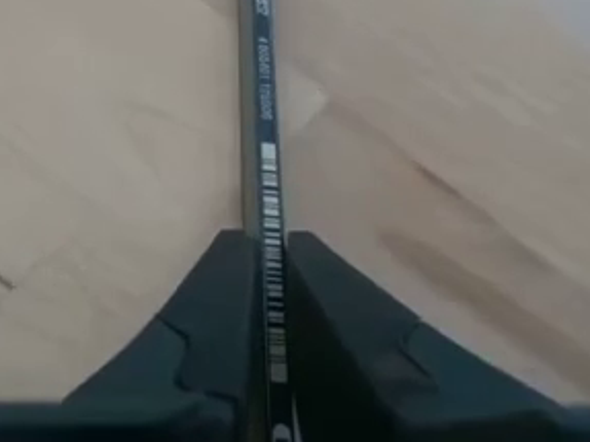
### Please report the distance between the lens and point [241, 79]. Answer in mm. Format: JSON
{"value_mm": 127}

### Point [334, 192] and point [327, 95]: distance? Answer in mm. Format: JSON
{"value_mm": 21}

### depth from camera for point [334, 192]
Answer in mm. Format: JSON
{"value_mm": 121}

### Estimate depth: point [453, 163]. Answer in mm. Format: JSON
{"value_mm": 129}

### Tell me how much more distant point [574, 186] is than point [288, 389]. Answer in mm. Format: JSON
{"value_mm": 31}

